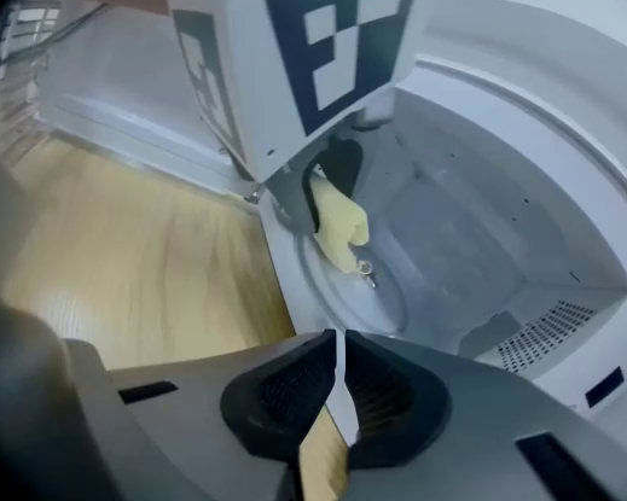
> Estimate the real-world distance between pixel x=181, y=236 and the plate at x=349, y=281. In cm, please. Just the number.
19.2
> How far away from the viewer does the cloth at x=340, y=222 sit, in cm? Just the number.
15.5
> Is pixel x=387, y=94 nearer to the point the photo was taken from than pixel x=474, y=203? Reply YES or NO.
YES
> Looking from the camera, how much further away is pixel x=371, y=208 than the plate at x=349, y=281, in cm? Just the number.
15.3
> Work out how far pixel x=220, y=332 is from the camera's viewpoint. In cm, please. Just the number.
13.8
